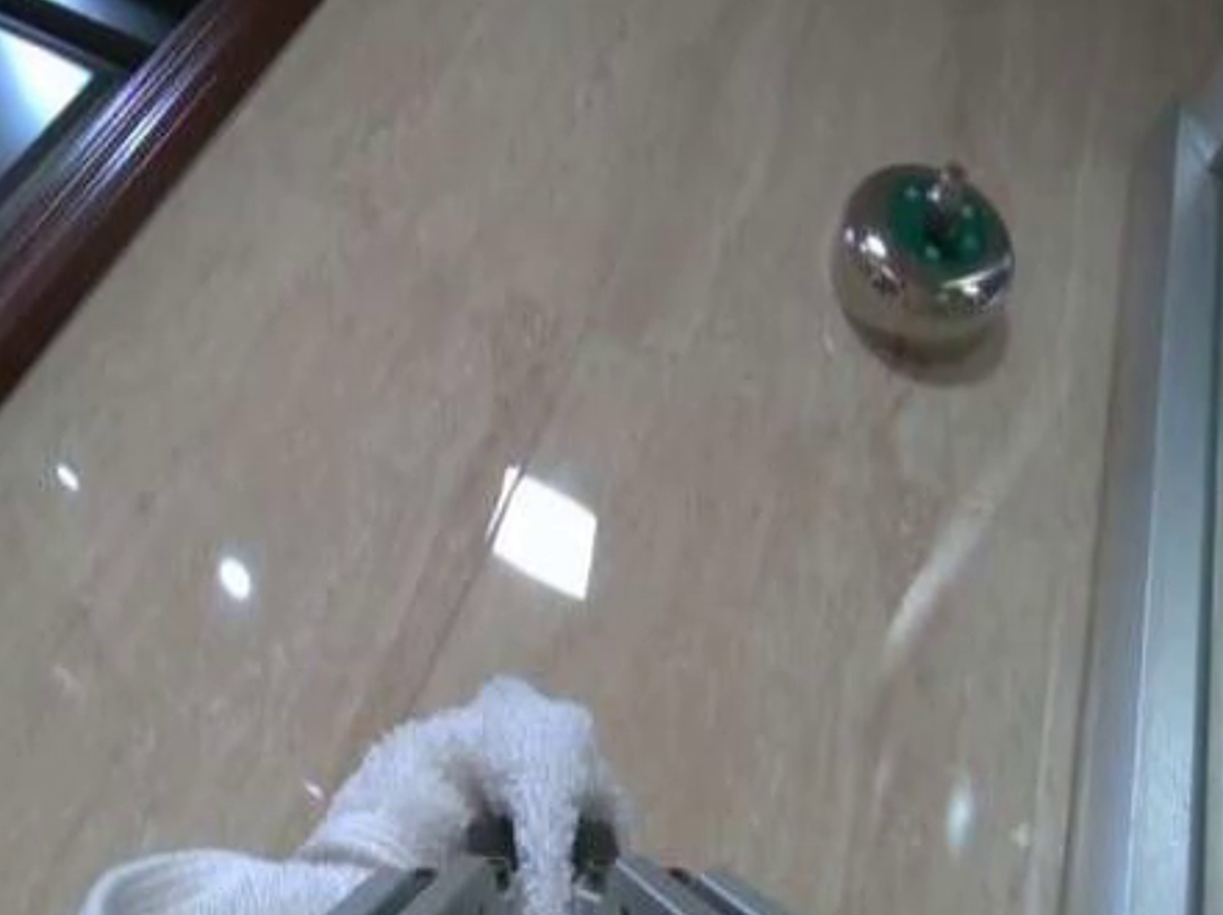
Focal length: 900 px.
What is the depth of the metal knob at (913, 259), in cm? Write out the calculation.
True size ~ 9.1 cm
Edges: (833, 259), (1013, 259)
Apparent size = 1013 - 833 = 180 px
Depth = focal length * true size / apparent size = 900 * 9.1 / 180 = 45.5 cm
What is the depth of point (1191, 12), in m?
0.61
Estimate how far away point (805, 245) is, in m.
0.51
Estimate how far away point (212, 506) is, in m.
0.42
